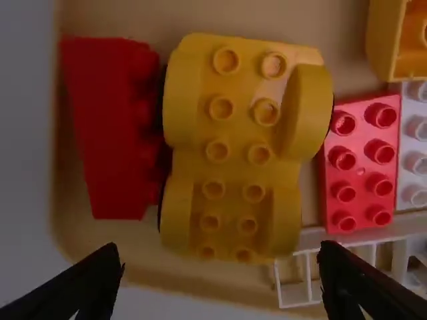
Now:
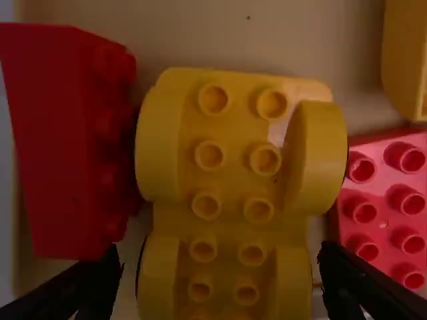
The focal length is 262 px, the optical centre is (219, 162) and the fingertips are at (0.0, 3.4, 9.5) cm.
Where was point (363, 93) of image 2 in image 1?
[350, 61]
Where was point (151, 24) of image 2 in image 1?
out of view
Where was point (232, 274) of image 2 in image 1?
[237, 209]
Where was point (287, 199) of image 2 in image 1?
[284, 146]
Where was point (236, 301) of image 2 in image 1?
[239, 231]
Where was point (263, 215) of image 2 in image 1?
[263, 159]
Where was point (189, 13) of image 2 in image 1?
out of view
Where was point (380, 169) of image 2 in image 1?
[360, 124]
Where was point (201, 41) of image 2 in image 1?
[215, 11]
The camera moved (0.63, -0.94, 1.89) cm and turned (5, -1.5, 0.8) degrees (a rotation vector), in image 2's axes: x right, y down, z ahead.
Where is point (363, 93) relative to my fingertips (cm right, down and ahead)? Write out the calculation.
Match in image 1: (350, 61)
Lens distortion: small
Without the rotation = (350, 61) rotated by (-5, 1.5, -0.8) degrees = (353, 84)
Shift in x = 353 − 363 = -10 px
Pixels from centre = 353 − 219 = 134 px
Depth = (focal length × move right − pixels from centre × move ahead) ÷ shift = (262 × 0.63 − 134 × 1.89) ÷ (-10) = (165.06 − 253.26) ÷ (-10) = -88.2 ÷ (-10) = 8.8 cm
Right of the camera = (x − centre x) × depth ÷ focal length = (363 − 219) × 8.8 ÷ 262 = 4.8 cm
Down from the camera = (y − centre y) × depth ÷ focal length = (93 − 162) × 8.8 ÷ 262 = -2.3 cm
Offset = (right, down, depth) − fingertips = (4.8, -2.3, 8.8) − (0.0, 3.4, 9.5) = (4.8, -5.7, -0.7) cm
Would closing now pinch that exact spot? no
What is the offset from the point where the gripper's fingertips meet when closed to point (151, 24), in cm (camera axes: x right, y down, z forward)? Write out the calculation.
Match in image 1: out of view, so can't triangulate
Estimated depth ≈ 8.7 cm
Right of the camera = (x − centre x) × depth ÷ focal length = (151 − 219) × 8.7 ÷ 262 = -2.3 cm
Down from the camera = (y − centre y) × depth ÷ focal length = (24 − 162) × 8.7 ÷ 262 = -4.6 cm
Offset = (right, down, depth) − fingertips = (-2.3, -4.6, 8.7) − (0.0, 3.4, 9.5) = (-2.3, -8.0, -0.8) cm
Would closing now pinch that exact spot? no
